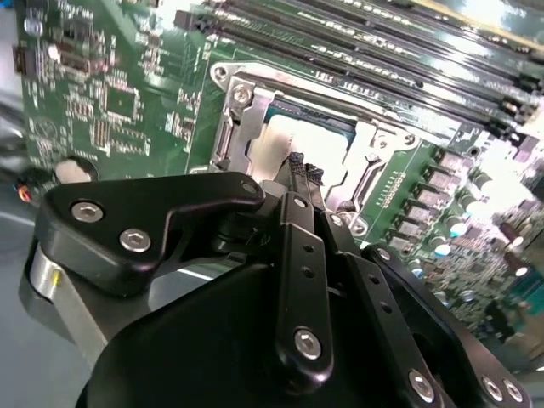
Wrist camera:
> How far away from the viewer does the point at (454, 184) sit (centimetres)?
17.0 cm
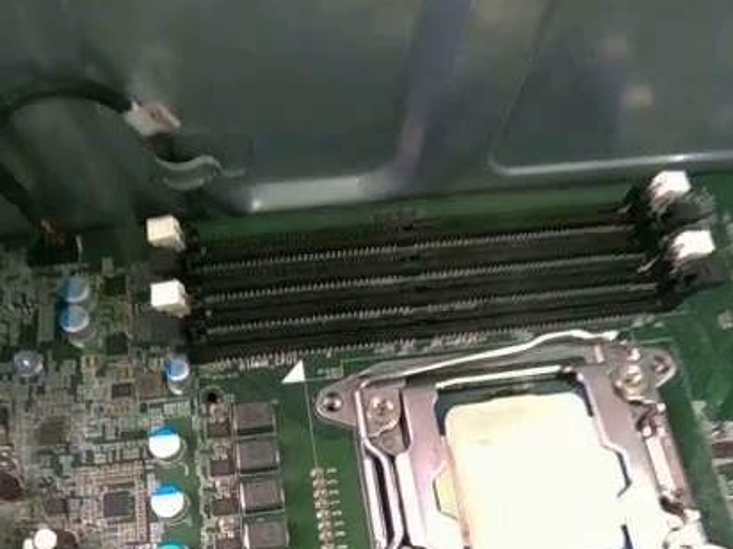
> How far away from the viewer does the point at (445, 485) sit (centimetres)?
17.7 cm
